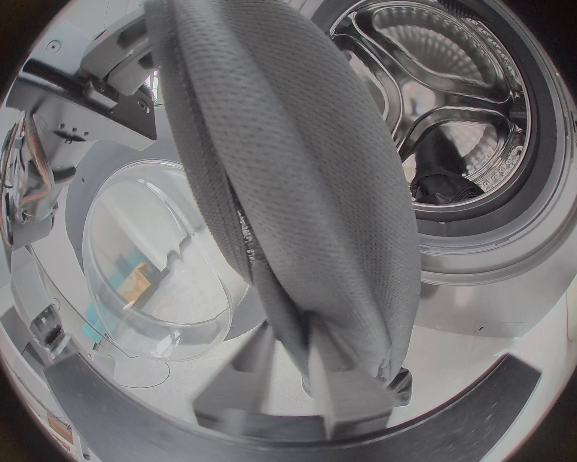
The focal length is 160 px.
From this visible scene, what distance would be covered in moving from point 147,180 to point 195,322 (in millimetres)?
264

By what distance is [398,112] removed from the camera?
265 millimetres

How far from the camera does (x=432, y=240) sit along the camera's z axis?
159mm

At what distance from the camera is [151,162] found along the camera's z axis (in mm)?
154

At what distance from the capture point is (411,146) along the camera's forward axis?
0.309 metres

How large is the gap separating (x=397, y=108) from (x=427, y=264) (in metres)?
0.347

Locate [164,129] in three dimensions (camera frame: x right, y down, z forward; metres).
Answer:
(-0.158, -0.130, 0.144)

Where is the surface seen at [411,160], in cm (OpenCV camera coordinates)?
(33.4, -19.1, 33.5)

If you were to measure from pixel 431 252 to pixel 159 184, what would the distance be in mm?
375

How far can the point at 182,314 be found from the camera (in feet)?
0.775

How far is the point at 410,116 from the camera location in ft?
0.834

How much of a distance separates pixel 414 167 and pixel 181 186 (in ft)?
1.733

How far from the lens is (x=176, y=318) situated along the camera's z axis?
23.7 cm

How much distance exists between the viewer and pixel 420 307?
0.241 metres

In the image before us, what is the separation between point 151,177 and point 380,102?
479mm

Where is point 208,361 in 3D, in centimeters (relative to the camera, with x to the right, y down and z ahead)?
(-34.0, 55.3, 49.5)

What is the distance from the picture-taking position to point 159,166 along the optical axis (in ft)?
0.522
